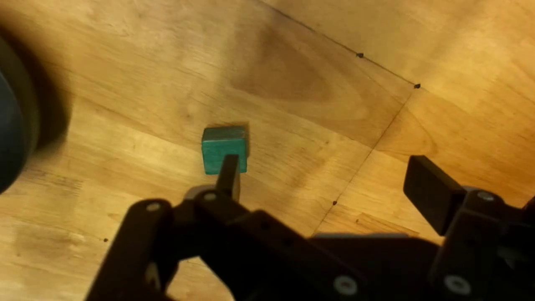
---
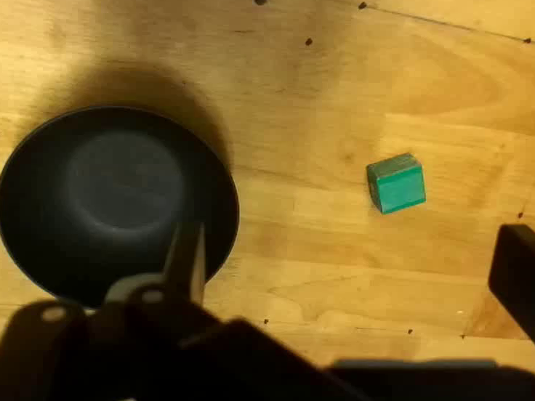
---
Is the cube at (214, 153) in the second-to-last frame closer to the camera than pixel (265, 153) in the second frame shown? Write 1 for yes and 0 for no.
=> 1
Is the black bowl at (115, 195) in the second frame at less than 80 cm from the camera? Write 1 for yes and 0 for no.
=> 1
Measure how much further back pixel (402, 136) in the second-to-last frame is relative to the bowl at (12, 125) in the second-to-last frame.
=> 6.0 cm
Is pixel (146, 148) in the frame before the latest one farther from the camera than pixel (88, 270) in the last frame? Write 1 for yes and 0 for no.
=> 0
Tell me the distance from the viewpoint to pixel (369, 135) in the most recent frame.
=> 44.5 cm
